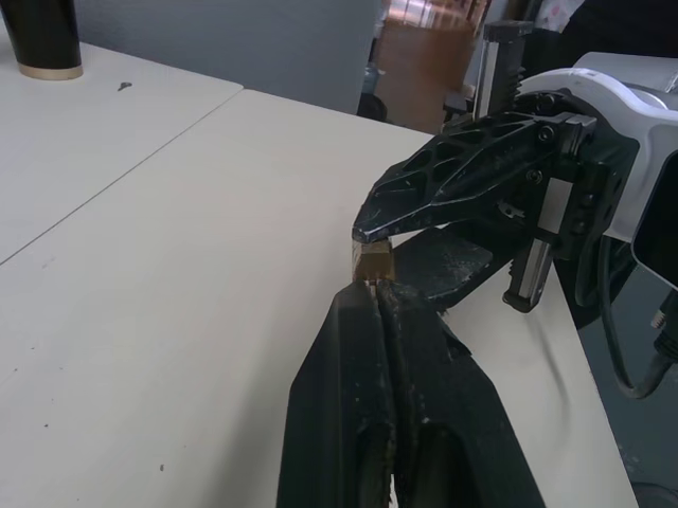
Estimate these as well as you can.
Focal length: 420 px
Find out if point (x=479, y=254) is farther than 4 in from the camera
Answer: yes
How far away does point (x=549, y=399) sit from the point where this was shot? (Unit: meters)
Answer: 0.253 m, roughly.
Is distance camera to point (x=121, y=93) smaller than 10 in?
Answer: no
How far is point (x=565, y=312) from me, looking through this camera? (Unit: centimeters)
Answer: Somewhere near 31.2 cm.
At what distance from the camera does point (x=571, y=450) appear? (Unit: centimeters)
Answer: I'd estimate 22.9 cm.
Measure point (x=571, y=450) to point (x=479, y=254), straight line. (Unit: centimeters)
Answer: Looks like 16.9 cm.
